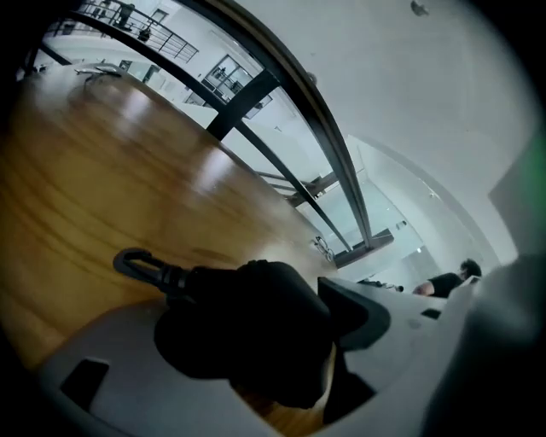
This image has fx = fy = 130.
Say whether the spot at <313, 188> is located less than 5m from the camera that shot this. Yes
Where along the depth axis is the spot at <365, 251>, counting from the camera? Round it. About 1.2m
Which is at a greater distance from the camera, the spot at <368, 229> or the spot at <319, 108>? The spot at <368, 229>
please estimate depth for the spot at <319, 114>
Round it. About 0.3m
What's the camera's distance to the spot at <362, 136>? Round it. About 2.1m
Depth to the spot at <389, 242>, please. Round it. About 1.2m
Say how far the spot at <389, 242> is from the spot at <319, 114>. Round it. About 1.6m
